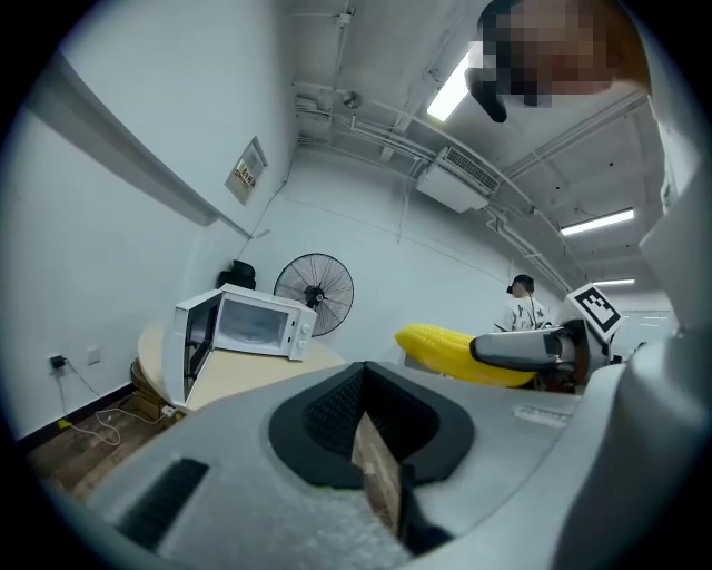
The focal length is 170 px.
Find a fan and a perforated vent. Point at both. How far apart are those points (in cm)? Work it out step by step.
Fan: at (315, 279), depth ≈ 154.4 cm
Perforated vent: at (453, 157), depth ≈ 153.3 cm
Difference across the image ≈ 206.9 cm
Depth difference = 154.4 − 153.3 = 1.1 cm
Distance = √(difference across the image² + depth difference²) = √(206.9² + 1.1²) = 206.9 cm
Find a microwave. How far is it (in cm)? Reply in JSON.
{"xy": [230, 317], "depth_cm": 58.9}
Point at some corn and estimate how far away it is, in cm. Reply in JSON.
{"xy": [438, 349], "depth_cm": 15.1}
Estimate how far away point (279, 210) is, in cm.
194.9
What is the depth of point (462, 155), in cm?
149.6
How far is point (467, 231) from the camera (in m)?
2.566
